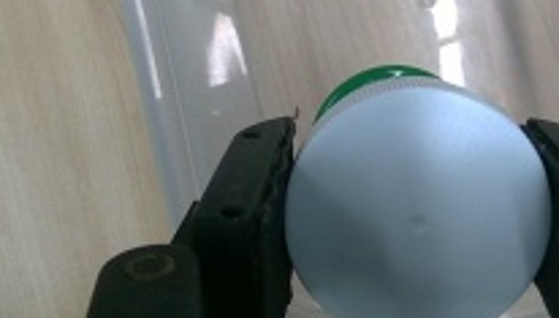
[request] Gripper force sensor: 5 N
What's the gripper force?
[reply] 5 N
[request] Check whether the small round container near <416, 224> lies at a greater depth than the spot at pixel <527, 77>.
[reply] no
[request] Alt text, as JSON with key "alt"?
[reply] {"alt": "A black gripper holding a green container with a pale round lid above a light wood-look surface"}
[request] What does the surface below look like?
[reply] Light, wood-grained
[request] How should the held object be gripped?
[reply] Firmly by its sides, without crushing
